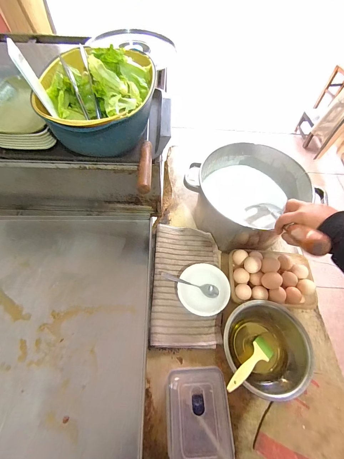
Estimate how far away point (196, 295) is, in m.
0.577
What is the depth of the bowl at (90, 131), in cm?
48.2
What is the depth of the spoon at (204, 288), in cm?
59.6
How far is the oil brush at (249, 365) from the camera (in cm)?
49.4
